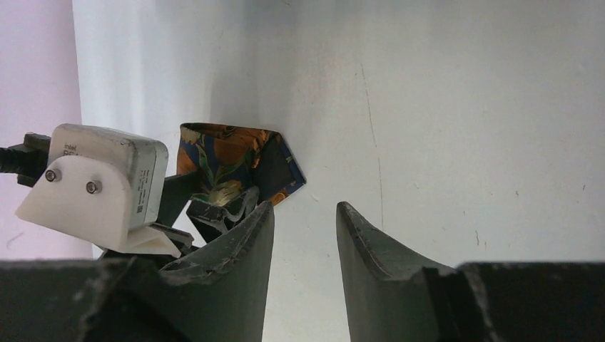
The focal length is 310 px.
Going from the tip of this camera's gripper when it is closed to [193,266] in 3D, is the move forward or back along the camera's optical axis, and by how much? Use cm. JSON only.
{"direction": "back", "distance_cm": 7.6}

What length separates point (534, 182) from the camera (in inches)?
7.13

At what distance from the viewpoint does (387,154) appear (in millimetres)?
237

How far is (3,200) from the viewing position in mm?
587

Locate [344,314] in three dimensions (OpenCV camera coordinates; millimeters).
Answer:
(36, 128, 273)

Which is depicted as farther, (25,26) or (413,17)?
(25,26)

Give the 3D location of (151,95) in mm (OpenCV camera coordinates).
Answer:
(-227, -113, 450)

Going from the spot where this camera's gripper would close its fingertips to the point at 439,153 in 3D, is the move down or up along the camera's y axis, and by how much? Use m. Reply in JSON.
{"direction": "up", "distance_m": 0.030}

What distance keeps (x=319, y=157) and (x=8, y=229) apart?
687 mm

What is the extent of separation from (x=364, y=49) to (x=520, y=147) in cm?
13.0

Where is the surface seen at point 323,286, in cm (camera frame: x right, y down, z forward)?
(1.7, 10.7, 28.6)

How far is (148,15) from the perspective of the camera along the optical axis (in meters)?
0.44

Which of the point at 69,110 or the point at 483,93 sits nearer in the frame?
the point at 483,93

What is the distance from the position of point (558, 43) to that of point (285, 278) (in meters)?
0.28

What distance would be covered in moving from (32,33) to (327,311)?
2.484 feet

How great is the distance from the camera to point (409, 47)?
21.9 cm

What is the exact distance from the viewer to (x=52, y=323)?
3.0 centimetres

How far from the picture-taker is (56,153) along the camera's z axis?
12.3cm

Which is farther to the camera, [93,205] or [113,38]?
[113,38]

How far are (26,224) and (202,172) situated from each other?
0.58m

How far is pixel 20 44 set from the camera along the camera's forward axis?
1.930 feet

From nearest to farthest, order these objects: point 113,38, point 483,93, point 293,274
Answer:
point 483,93 < point 293,274 < point 113,38

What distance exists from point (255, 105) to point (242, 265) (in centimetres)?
26.0

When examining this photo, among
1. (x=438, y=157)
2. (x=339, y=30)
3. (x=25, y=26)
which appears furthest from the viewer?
(x=25, y=26)

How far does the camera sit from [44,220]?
0.12 meters

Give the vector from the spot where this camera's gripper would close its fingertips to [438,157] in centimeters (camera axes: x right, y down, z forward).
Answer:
(9.4, -2.8, 6.4)

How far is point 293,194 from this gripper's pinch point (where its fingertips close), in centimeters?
14.9
